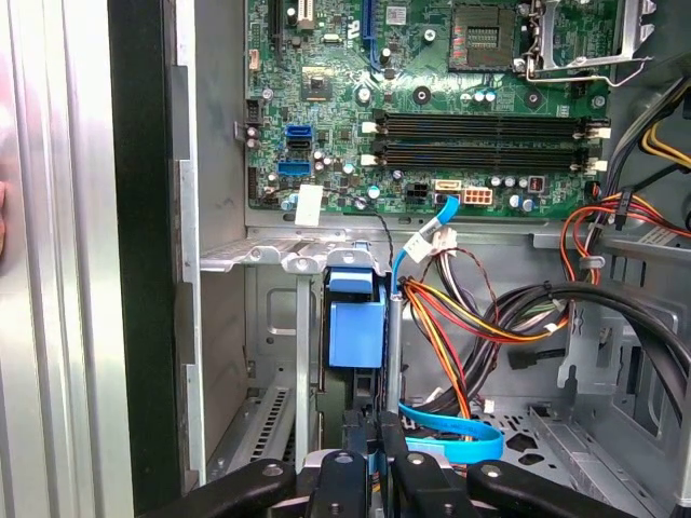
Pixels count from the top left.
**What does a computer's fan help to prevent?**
Overheating

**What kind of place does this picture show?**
It shows the inside of an open metal desktop computer case.

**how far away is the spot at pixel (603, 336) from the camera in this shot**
26.8 centimeters

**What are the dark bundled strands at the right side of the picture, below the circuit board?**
Cables

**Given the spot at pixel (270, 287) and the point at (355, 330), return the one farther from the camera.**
the spot at pixel (270, 287)

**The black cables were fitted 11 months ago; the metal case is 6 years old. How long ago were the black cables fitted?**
11 months ago

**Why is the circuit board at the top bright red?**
The circuit board at the top isn't red; it's green.

